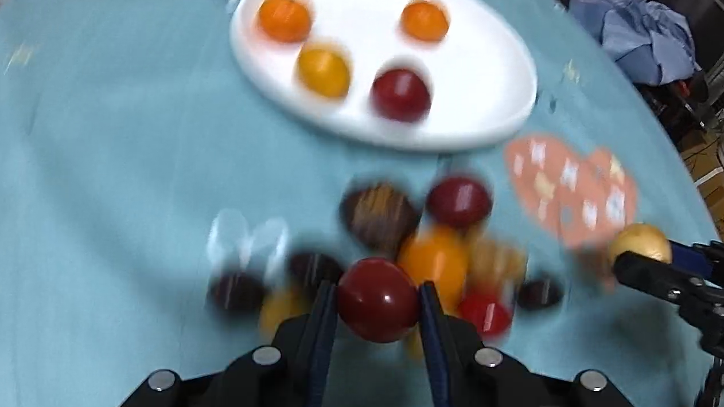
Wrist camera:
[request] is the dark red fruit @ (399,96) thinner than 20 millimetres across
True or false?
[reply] false
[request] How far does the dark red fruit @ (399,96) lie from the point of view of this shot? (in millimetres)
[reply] 210 millimetres
